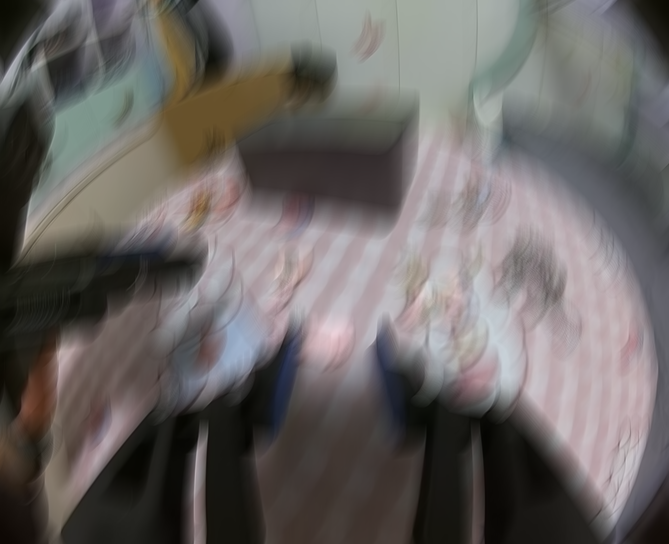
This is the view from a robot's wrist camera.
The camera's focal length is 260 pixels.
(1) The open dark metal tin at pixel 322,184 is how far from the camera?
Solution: 18.4 cm
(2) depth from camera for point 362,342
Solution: 13.1 cm
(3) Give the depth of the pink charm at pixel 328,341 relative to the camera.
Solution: 13.0 cm
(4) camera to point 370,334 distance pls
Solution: 13.4 cm
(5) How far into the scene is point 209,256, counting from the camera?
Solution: 19.1 cm
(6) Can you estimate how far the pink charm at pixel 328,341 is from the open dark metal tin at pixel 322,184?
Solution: 11.4 cm
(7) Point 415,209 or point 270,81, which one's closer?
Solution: Point 415,209
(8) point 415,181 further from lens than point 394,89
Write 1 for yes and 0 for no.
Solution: 0
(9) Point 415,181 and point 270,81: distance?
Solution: 79.7 cm
